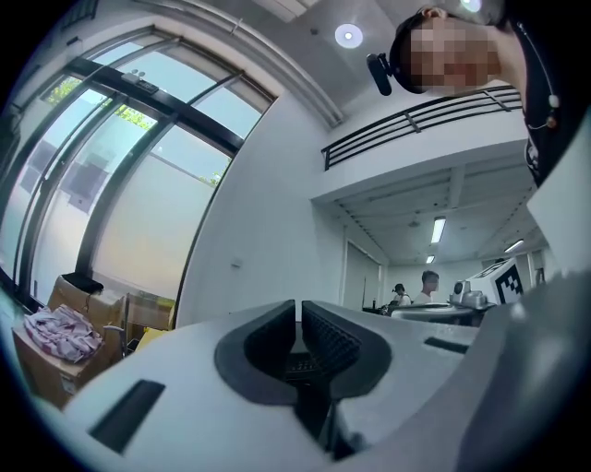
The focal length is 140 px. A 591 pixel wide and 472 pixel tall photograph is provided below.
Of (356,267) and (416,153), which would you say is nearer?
(416,153)

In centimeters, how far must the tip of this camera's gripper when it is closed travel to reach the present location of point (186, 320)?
123.4

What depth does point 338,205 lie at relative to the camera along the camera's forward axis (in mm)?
2535

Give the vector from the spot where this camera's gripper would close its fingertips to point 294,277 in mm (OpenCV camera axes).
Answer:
(-46, 465, 1530)

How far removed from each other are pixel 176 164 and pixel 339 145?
2.66 m

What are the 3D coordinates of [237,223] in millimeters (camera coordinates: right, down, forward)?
(-551, -101, 1229)

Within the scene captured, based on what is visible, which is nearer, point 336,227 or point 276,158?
point 276,158

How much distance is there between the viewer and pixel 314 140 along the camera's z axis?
2.46 m

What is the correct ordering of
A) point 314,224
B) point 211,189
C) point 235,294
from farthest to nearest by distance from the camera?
point 314,224
point 211,189
point 235,294

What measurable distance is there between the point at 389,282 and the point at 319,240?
4.52 m

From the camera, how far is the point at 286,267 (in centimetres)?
157.6

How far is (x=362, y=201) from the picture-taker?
90.15 inches

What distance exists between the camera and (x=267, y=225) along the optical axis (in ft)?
4.80

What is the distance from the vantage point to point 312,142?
2408 mm

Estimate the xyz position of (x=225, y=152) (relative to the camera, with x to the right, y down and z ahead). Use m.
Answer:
(-0.897, -1.032, 1.487)

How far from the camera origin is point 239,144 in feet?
5.09

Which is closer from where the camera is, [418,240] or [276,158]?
[276,158]

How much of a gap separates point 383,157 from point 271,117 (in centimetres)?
170.2

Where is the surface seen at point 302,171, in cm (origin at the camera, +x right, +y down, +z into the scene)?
(8.0, -98.2, 203.3)

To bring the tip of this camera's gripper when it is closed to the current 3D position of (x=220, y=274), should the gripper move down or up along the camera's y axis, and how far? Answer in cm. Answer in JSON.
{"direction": "down", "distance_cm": 28.2}

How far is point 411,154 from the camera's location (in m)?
1.19

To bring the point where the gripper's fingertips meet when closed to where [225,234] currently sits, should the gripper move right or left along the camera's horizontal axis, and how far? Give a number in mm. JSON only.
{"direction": "left", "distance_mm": 632}

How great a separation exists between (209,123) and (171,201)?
1071 millimetres

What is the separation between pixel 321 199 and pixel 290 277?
124.1 centimetres

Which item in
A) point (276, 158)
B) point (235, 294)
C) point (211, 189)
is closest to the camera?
point (235, 294)

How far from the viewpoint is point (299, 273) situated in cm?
171.8

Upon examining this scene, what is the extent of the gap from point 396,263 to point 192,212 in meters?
6.29
